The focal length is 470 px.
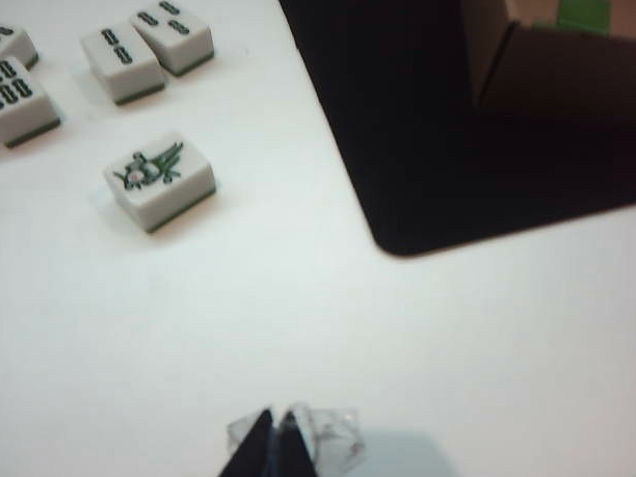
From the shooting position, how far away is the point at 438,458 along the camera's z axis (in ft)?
0.619

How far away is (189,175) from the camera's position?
0.232 meters

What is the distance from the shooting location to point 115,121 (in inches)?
10.98

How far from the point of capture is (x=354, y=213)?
0.251m

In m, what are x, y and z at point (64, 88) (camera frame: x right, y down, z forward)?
(-0.155, -0.091, 0.292)

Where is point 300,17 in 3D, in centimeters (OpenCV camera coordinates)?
(-1.2, -15.8, 33.9)

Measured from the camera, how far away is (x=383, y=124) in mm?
284

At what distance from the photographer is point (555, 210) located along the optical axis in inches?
10.06

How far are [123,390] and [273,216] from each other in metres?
0.107

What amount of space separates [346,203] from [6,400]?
176mm

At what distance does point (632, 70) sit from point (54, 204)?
0.314 metres

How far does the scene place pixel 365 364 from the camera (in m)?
0.207

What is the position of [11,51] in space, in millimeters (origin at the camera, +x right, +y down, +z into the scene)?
(-181, -111, 282)

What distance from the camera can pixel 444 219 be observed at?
24.9 centimetres

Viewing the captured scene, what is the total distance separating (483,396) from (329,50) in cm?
23.6

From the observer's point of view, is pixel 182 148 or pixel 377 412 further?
pixel 182 148

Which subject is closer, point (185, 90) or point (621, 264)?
point (621, 264)

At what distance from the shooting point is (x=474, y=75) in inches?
11.75

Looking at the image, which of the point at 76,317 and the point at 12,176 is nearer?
the point at 76,317

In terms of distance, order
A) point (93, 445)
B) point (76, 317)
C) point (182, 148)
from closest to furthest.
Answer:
1. point (93, 445)
2. point (76, 317)
3. point (182, 148)

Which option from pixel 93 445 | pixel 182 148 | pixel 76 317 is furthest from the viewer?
pixel 182 148

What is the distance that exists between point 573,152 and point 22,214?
30.5cm

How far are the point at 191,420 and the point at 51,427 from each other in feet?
0.179
